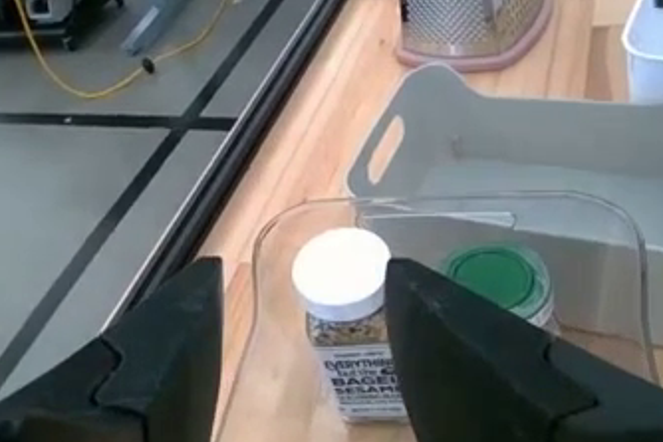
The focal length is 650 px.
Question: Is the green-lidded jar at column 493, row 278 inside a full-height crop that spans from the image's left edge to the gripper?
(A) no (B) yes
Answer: A

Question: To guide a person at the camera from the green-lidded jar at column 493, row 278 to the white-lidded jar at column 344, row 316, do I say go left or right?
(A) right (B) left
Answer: B

